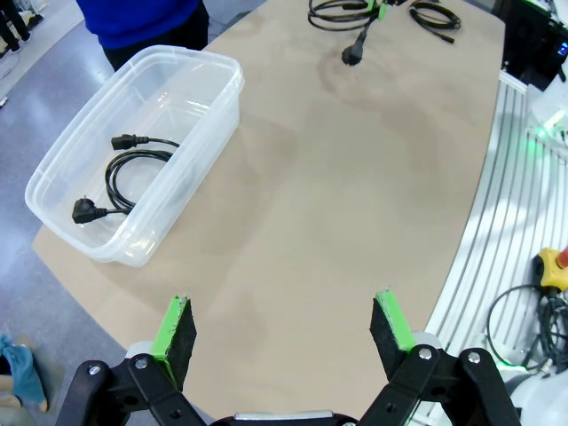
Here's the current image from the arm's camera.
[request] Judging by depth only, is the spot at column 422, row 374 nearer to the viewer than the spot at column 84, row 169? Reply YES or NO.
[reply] YES
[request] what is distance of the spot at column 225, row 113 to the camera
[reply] 16.7 inches
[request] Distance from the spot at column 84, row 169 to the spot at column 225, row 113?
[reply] 9.7 inches
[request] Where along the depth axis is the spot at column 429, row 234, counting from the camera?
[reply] 16.8 inches
